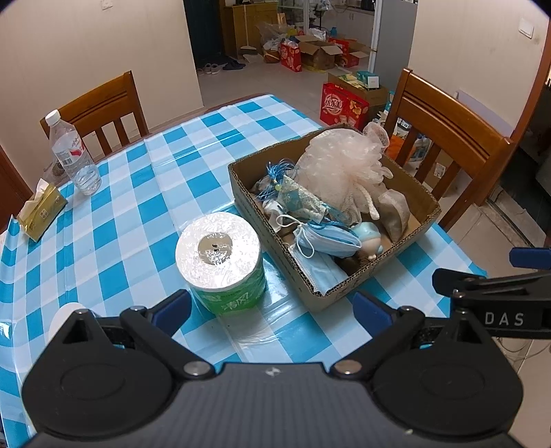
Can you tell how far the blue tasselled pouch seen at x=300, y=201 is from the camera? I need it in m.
In this image, the depth of the blue tasselled pouch seen at x=300, y=201 is roughly 0.346 m.
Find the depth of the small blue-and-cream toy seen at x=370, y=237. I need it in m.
The small blue-and-cream toy seen at x=370, y=237 is at a depth of 0.337 m.
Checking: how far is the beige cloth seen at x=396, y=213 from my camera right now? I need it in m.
The z-distance from the camera to the beige cloth seen at x=396, y=213 is 0.356 m.
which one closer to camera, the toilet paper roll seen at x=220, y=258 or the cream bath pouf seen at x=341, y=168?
In this photo, of the toilet paper roll seen at x=220, y=258 and the cream bath pouf seen at x=341, y=168, the one closer to the camera is the toilet paper roll.
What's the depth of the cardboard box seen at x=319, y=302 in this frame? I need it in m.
The cardboard box seen at x=319, y=302 sits 0.293 m from the camera.
